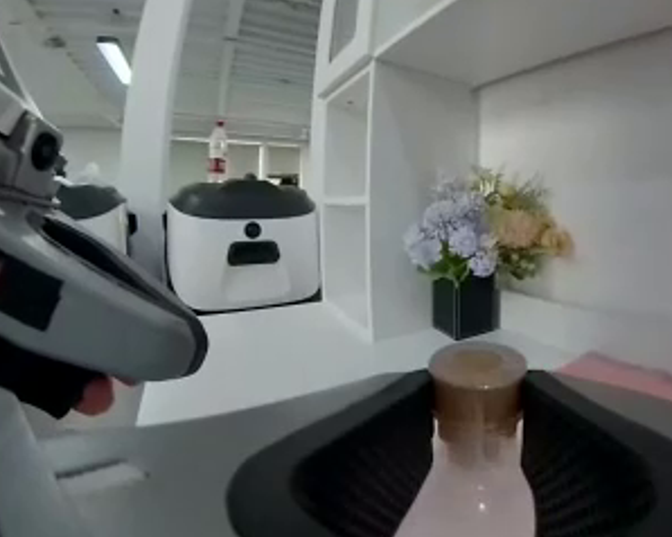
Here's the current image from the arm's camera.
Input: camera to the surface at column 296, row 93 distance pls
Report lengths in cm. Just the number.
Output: 404
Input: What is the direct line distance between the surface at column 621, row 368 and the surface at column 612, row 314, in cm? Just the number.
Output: 8
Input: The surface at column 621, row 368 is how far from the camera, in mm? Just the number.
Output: 341
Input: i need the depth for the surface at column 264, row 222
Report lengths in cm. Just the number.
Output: 118
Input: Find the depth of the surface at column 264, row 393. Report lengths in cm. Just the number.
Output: 49
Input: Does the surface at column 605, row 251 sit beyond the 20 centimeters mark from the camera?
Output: Yes
